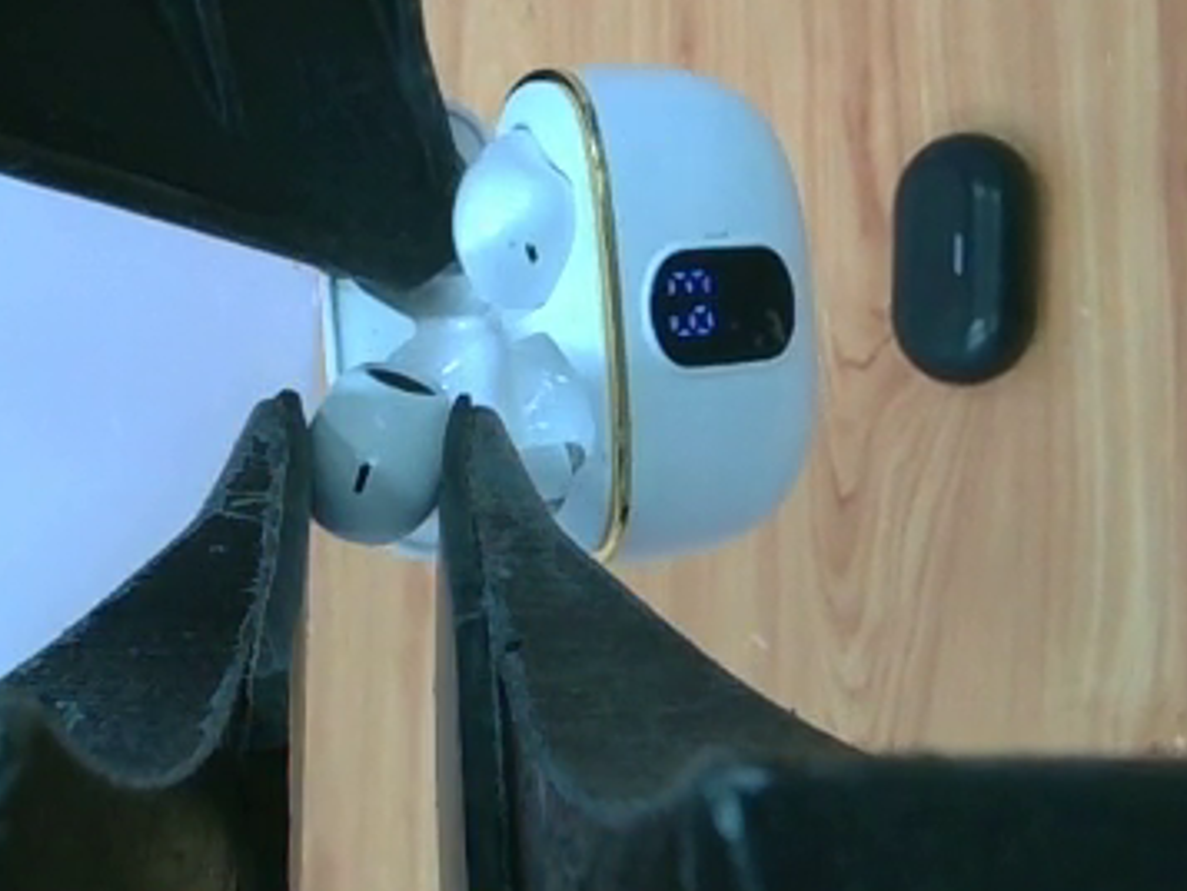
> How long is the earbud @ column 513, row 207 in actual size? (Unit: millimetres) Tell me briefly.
The longest visible dimension of the earbud @ column 513, row 207 is 19 mm.
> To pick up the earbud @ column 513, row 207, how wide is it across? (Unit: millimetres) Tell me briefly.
To fit around the earbud @ column 513, row 207, the fingers should spread 12 mm.
